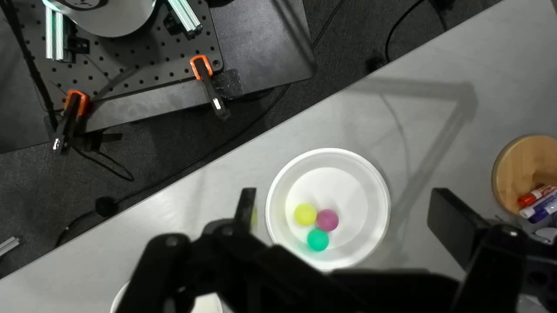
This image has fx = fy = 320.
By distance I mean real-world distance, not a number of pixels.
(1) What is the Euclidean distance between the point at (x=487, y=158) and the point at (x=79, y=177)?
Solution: 138 centimeters
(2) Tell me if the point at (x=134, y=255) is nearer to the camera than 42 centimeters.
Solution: no
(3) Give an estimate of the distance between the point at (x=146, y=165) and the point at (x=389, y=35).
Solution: 115 centimeters
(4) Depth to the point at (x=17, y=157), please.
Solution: 125 centimeters
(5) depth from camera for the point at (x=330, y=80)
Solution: 136 centimeters
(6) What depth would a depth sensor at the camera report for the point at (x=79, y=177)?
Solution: 129 centimeters
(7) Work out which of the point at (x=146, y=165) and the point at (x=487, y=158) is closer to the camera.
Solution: the point at (x=487, y=158)
